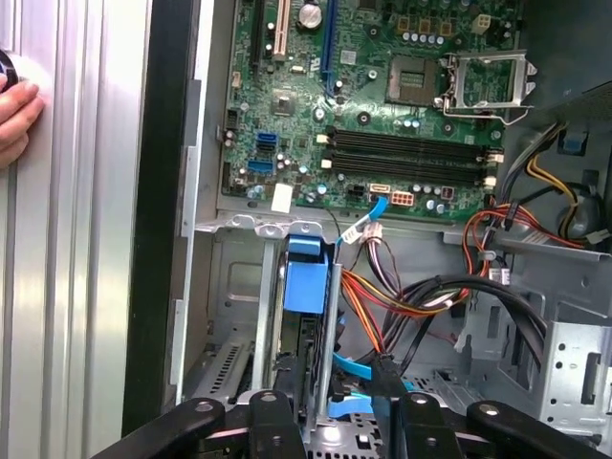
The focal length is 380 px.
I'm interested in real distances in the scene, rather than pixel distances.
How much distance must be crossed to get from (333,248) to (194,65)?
117 mm

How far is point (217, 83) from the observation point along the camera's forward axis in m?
0.30

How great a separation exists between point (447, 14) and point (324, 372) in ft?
1.03

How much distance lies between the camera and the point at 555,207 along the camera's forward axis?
0.35 m

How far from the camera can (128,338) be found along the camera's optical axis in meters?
0.19

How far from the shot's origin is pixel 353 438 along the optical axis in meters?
0.25

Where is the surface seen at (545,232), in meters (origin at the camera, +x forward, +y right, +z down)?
(0.298, 0.191, -0.001)

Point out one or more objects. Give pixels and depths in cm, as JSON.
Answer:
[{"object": "disk", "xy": [306, 286], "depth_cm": 20.2}, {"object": "green circuit board", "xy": [382, 106], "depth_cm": 33.5}]

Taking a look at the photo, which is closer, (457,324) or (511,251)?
(511,251)

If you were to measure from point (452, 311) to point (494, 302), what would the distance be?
6.0 cm

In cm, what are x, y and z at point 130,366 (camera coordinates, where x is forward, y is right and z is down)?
(18.7, -8.7, 6.6)

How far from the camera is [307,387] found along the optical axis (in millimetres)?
211

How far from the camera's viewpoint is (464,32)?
0.33 m

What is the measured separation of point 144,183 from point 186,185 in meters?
0.02

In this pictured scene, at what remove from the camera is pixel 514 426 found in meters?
0.10

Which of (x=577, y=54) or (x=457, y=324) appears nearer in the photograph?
(x=577, y=54)

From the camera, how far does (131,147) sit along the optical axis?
1.158 ft

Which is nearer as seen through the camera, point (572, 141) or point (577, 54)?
point (577, 54)
